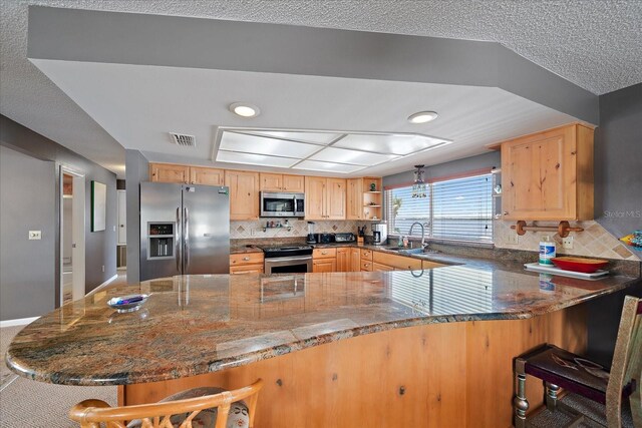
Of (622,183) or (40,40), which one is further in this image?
(622,183)

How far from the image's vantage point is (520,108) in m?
1.82

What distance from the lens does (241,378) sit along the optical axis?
112 cm

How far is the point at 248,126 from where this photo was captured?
85.4 inches

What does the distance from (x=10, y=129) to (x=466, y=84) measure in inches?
161

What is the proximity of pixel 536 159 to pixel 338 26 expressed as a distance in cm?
208

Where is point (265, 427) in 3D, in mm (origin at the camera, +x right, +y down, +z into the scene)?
(-233, 896, 1124)

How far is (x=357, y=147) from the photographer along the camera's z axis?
2.81m

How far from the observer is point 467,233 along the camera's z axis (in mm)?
3299

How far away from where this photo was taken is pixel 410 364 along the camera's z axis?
4.30ft

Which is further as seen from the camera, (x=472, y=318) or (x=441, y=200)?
(x=441, y=200)

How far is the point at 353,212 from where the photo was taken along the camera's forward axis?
15.9 ft

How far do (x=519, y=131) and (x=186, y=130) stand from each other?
285 cm

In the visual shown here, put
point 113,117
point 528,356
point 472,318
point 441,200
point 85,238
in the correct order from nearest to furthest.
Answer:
point 472,318
point 528,356
point 113,117
point 441,200
point 85,238

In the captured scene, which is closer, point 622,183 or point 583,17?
point 583,17

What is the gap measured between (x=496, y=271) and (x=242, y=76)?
2336mm

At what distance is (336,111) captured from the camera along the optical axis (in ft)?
6.09

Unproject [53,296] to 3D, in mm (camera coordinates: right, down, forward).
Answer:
(-3522, 1084, 3531)

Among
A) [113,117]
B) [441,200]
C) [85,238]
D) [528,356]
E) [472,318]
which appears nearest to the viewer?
[472,318]

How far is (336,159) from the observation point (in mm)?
3367

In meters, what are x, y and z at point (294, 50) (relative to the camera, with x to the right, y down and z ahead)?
(-0.13, -0.83, 1.36)

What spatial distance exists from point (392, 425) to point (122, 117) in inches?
103

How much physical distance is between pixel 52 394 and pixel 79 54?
2.49m
